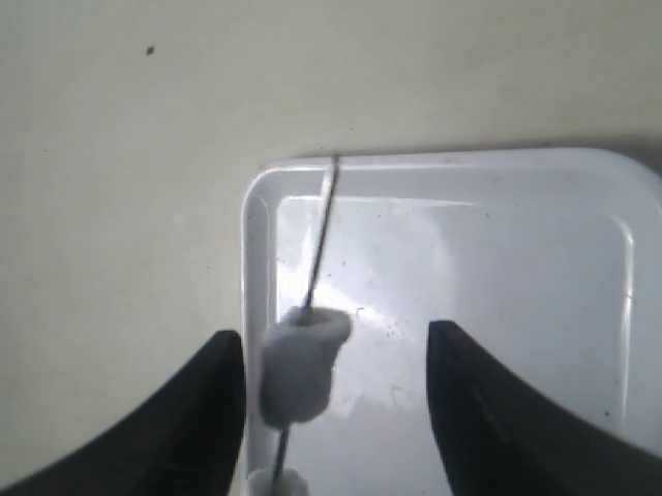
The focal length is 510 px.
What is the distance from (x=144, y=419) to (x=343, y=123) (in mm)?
176

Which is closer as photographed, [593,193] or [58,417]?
[593,193]

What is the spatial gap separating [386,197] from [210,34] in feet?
0.505

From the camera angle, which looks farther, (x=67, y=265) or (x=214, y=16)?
(x=67, y=265)

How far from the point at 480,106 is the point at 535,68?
2.2 centimetres

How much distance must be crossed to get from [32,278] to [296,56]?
383 mm

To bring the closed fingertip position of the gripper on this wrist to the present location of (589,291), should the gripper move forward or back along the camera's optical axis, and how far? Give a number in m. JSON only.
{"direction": "forward", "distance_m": 0.049}

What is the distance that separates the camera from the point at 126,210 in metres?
0.367

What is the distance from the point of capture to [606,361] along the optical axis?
0.167 m

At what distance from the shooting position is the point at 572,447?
68 mm

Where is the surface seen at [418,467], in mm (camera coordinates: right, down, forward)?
(37, 101, 216)

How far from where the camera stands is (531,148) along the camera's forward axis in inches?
7.09

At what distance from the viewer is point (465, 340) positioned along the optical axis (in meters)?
0.105

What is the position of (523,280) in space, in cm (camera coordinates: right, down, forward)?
(6.9, 1.9, 18.3)

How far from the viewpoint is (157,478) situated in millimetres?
66

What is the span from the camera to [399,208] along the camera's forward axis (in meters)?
0.214

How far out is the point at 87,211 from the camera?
40.8 cm

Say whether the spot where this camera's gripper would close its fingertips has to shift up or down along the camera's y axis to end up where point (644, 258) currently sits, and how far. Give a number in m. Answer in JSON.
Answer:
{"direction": "up", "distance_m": 0.024}

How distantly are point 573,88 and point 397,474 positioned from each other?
0.171 m

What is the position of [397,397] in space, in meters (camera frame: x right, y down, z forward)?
(0.029, 0.074, 0.221)

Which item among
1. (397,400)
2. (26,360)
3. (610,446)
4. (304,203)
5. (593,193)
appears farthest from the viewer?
(26,360)

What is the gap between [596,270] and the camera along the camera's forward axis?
0.167m

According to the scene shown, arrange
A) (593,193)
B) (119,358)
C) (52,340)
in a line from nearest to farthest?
1. (593,193)
2. (119,358)
3. (52,340)

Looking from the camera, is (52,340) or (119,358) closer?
(119,358)

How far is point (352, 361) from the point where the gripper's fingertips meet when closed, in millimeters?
120

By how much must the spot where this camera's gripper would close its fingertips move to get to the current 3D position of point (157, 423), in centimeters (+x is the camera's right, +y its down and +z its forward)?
(-2.8, -0.4, -4.1)

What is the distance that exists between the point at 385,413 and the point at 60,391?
36.8cm
